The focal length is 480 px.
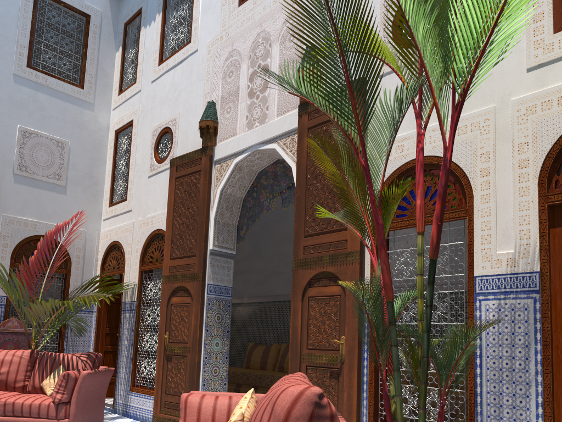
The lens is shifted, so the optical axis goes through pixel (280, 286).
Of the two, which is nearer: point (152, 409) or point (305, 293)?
point (305, 293)

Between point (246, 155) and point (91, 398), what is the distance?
2.32 m

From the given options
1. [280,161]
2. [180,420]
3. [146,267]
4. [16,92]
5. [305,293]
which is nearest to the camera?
[180,420]

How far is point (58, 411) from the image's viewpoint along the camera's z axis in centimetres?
356

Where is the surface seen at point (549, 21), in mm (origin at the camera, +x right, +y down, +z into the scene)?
(1311, -1296, 2351)

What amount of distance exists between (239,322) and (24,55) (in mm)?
4346

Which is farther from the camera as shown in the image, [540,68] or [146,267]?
[146,267]

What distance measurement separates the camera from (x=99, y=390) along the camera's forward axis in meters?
3.97

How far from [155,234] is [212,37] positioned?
6.47ft

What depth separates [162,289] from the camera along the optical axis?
447 centimetres

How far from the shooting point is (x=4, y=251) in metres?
5.12

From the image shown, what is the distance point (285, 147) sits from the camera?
11.9ft

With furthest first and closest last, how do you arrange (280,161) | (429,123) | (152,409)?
(152,409), (280,161), (429,123)

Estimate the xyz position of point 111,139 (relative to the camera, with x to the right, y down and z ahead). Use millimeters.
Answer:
(-2092, -1817, 5941)

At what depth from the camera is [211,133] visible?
168 inches

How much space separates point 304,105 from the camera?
3.43m

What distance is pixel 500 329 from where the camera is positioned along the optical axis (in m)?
2.35

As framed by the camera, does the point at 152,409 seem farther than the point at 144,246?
No

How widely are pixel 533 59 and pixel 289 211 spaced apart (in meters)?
4.64

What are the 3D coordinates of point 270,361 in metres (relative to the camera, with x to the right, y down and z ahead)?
(-0.14, 1.01, 6.48)

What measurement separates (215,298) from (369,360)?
1751 millimetres

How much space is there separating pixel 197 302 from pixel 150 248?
1205 mm

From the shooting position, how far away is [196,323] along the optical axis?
4.09 metres
